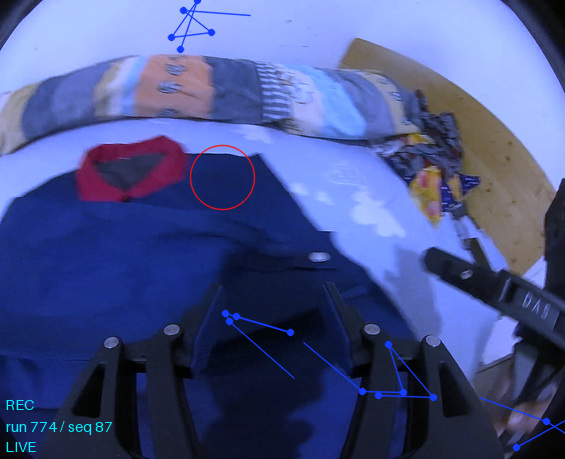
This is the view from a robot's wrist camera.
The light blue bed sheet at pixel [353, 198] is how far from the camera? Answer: Close to 38.9 cm.
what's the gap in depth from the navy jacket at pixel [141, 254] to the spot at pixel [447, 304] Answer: It's 9.3 cm farther away.
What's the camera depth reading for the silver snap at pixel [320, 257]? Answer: It's roughly 25.8 cm from the lens.
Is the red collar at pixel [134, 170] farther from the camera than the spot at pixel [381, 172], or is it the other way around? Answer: The spot at pixel [381, 172].
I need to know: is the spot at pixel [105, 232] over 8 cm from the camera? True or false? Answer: true
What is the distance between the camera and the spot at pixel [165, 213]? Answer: It's roughly 22.6 cm from the lens.
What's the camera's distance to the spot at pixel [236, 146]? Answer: 40.6 cm from the camera.
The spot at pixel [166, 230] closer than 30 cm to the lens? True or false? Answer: true
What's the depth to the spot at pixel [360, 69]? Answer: It's about 83.4 cm away.
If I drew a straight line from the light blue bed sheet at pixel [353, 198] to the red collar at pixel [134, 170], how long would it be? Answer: ~38.1 cm
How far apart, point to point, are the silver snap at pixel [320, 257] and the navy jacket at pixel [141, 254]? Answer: My estimate is 20.2 cm.
